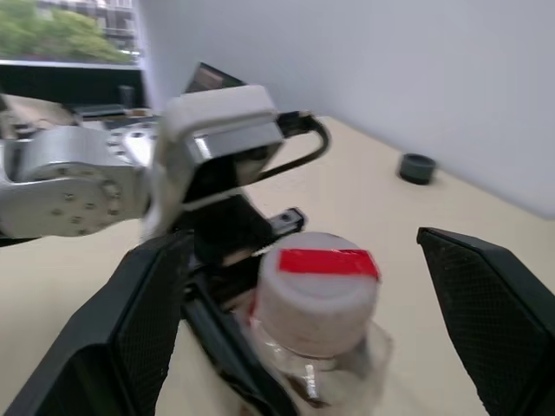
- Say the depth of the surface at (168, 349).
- 78 millimeters
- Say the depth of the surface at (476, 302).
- 75 millimeters
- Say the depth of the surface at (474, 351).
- 76 millimeters
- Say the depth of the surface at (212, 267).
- 176 millimeters
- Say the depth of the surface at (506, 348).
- 66 millimeters
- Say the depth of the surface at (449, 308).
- 87 millimeters
